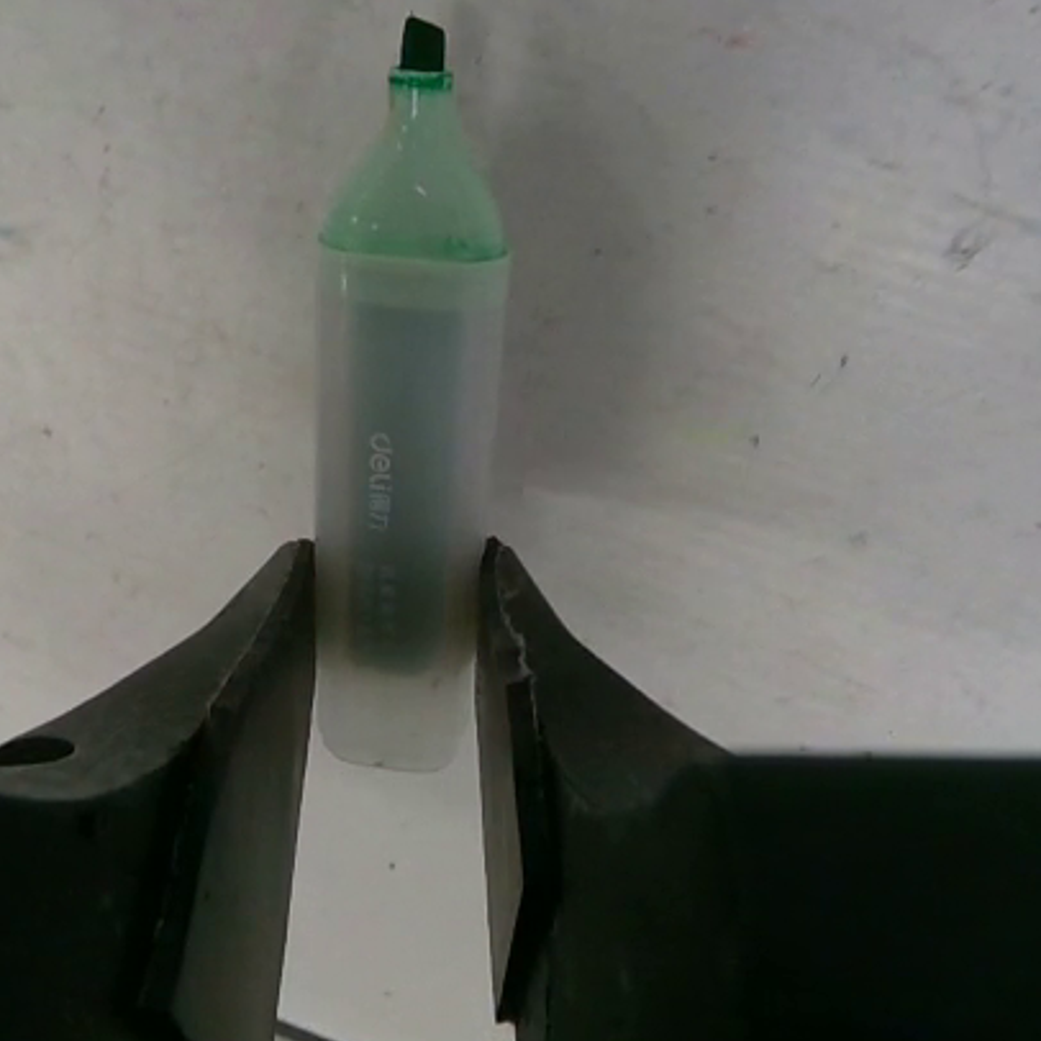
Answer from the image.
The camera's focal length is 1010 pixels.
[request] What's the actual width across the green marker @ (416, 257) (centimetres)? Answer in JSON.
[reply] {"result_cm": 2.2}
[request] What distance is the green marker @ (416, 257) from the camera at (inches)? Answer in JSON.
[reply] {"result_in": 4.2}
